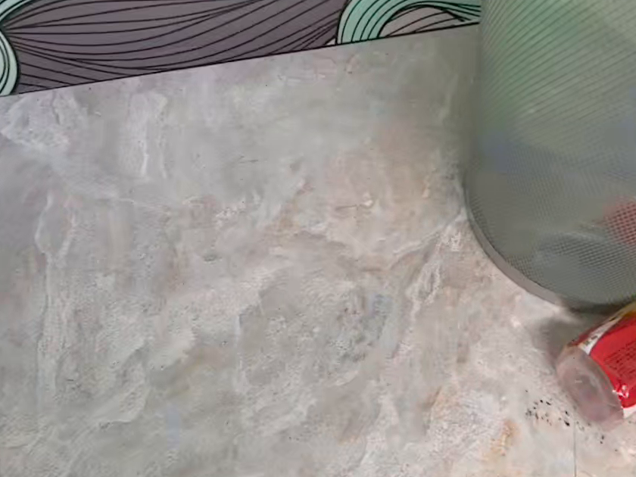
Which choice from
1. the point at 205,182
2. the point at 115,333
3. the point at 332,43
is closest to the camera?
the point at 115,333

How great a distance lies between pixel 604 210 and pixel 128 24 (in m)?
0.483

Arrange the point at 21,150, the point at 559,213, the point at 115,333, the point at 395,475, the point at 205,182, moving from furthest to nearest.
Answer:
the point at 21,150
the point at 205,182
the point at 115,333
the point at 395,475
the point at 559,213

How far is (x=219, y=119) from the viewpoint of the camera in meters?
0.525

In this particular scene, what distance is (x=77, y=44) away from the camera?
56.4 cm

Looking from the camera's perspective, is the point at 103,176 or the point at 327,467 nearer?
the point at 327,467

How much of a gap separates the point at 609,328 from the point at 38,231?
0.454 m

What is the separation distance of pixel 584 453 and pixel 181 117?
17.66 inches

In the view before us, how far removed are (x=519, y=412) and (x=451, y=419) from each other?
0.162 feet

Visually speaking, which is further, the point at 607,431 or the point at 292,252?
the point at 292,252

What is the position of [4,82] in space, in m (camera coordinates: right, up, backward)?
(-0.300, 0.145, -0.586)

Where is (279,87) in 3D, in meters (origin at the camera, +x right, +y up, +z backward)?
(-0.034, 0.144, -0.541)

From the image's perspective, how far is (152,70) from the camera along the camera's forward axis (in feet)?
1.937

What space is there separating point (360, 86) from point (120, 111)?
0.760 ft

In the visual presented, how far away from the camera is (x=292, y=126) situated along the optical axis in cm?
51.0

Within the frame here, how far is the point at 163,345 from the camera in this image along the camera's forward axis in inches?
15.99

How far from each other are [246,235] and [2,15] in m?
0.304

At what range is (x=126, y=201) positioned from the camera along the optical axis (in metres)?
0.484

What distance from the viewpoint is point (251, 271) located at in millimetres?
429

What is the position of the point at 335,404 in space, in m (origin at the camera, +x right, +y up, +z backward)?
(0.015, -0.110, -0.364)

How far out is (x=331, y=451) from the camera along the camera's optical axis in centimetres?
34.8

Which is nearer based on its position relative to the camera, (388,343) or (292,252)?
(388,343)

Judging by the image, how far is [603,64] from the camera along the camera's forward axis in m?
0.213
